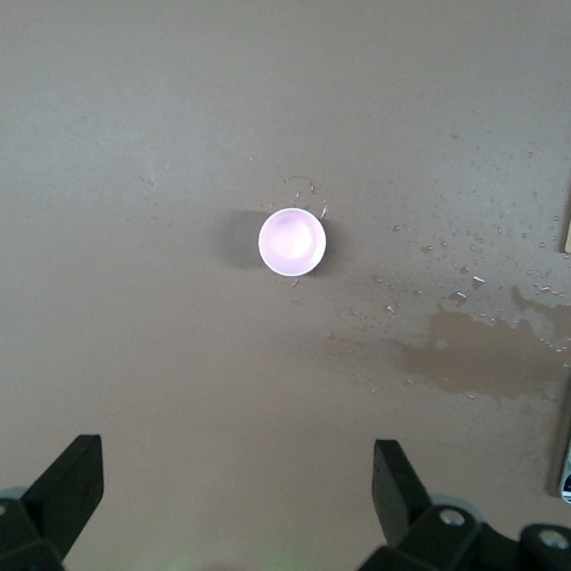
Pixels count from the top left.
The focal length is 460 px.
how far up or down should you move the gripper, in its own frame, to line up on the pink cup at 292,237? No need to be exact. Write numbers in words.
up: ninety-two millimetres

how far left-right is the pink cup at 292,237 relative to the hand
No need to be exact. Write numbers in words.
right: forty millimetres

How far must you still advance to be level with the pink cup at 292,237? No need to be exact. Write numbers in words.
four hundred nineteen millimetres

